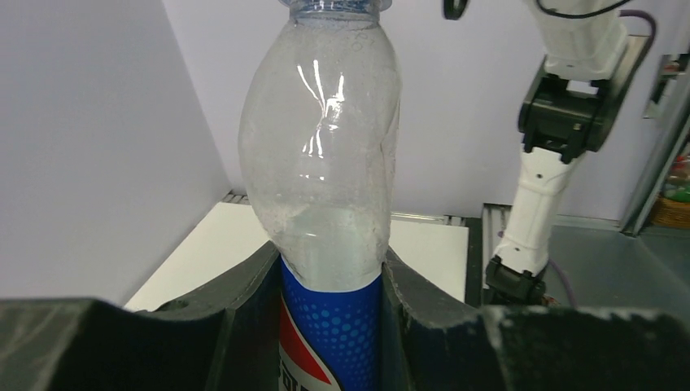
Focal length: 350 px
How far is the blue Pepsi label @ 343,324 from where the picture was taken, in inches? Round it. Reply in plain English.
The camera sees the blue Pepsi label @ 343,324 at a depth of 4 inches.
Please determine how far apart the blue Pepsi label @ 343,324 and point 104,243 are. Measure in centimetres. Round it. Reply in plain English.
As the crow flies, the blue Pepsi label @ 343,324 to point 104,243 is 79 centimetres.
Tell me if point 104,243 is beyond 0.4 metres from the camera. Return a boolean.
True
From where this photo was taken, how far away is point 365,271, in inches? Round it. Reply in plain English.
Point 365,271 lies at roughly 4 inches from the camera.
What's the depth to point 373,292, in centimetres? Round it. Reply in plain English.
Point 373,292 appears at a camera distance of 9 centimetres.
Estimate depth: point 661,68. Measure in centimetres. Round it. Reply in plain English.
Seen from the camera, point 661,68 lies at a depth of 60 centimetres.
